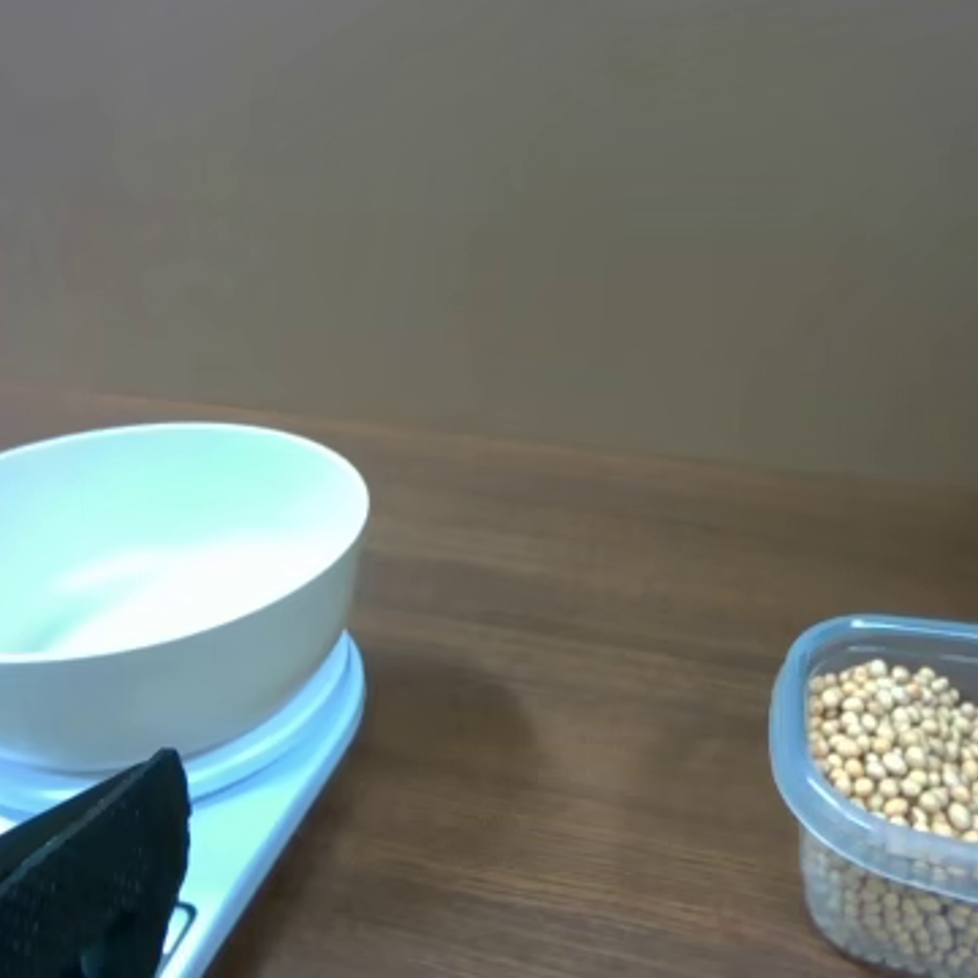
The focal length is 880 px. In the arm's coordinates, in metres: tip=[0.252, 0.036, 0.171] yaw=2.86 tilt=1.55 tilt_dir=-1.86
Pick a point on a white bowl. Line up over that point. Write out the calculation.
White bowl: pixel (96, 588)
Spot straight below the gripper: below the picture
Error right in the picture: about -0.211 m
Error up in the picture: about 0.241 m
Picture right, in the arm's axes = (cos(yaw), sin(yaw)) = (cos(2.86), sin(2.86)) = (-0.961, 0.278)
Picture up, in the arm's axes = (-sin(yaw), cos(yaw)) = (-0.278, -0.961)
Move = error right * picture right + error up * picture up = -0.211 * (-0.961, 0.278) + 0.241 * (-0.278, -0.961) = (0.136, -0.290) m
Goal = tip + move = (0.252, 0.036) + (0.136, -0.290) = (0.388, -0.254) m
Distance to move = sqrt(0.136^2 + (-0.290)^2) = 0.320 m
Already lined up (within 0.02 m)? 0.320 >= 0.02, so no
